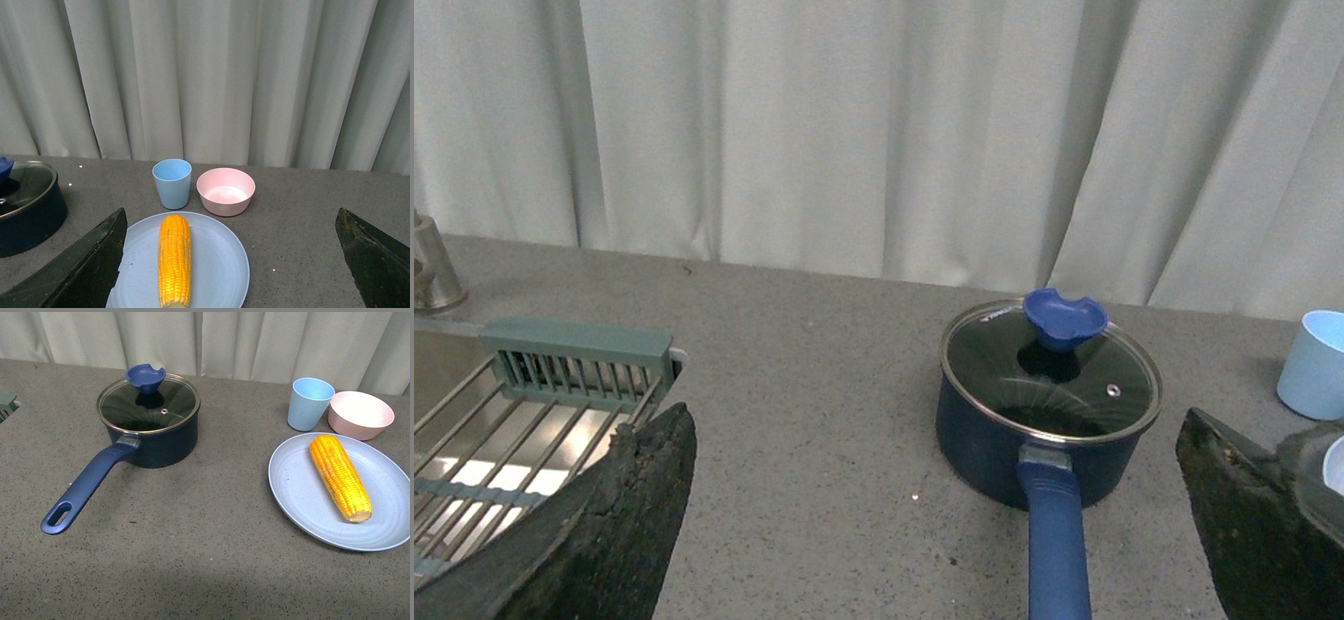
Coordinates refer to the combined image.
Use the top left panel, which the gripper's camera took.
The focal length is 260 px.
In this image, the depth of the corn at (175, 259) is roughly 15 in.
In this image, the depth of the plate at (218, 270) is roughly 16 in.
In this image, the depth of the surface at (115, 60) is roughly 23 in.
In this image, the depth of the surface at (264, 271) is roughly 16 in.
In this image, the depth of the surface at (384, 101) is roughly 22 in.
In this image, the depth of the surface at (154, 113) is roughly 24 in.
